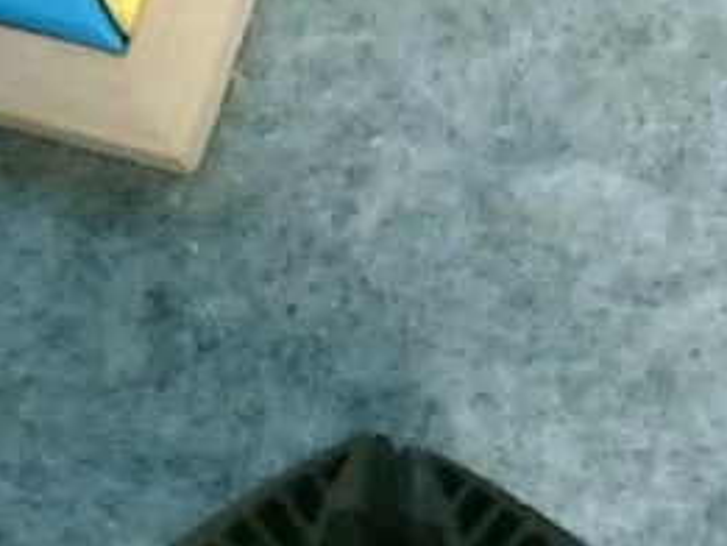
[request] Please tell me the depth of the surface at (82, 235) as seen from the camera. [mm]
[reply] 138 millimeters
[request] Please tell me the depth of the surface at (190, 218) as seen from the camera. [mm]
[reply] 138 millimeters
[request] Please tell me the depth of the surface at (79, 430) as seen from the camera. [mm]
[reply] 135 millimeters
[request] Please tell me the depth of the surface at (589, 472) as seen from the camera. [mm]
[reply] 131 millimeters
